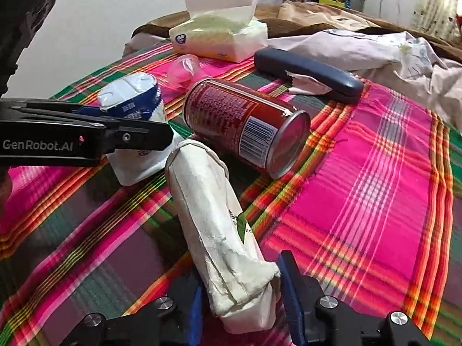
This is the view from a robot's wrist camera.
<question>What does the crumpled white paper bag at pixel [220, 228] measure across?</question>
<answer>2.8 centimetres</answer>
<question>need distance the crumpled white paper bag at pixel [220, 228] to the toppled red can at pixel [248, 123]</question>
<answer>7.3 centimetres</answer>
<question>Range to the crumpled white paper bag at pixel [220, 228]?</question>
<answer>9.2 centimetres</answer>
